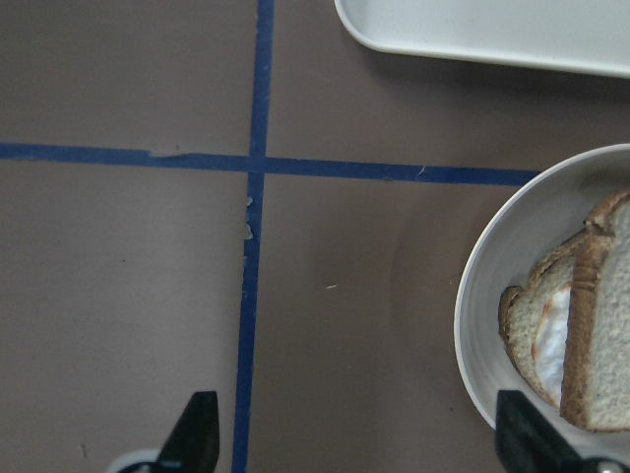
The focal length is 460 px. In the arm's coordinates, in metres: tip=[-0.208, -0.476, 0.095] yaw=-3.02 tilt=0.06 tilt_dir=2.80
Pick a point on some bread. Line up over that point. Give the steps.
Bread: pixel (596, 383)
Where the gripper would land: (328, 303)
Error right in the picture ≈ 0.139 m
Error up in the picture ≈ -0.034 m
Picture right, in the arm's axes = (cos(yaw), sin(yaw)) = (cos(-3.02), sin(-3.02)) = (-0.993, -0.121)
Picture up, in the arm's axes = (-sin(yaw), cos(yaw)) = (0.121, -0.993)
Move = error right * picture right + error up * picture up = 0.139 * (-0.993, -0.121) + (-0.034) * (0.121, -0.993) = (-0.142, 0.017) m
Goal = tip + move = (-0.208, -0.476) + (-0.142, 0.017) = (-0.350, -0.459) m
Length of the move = sqrt((-0.142)^2 + 0.017^2) = 0.143 m
Lined up to begin with (within 0.02 m)? 0.143 >= 0.02, so no
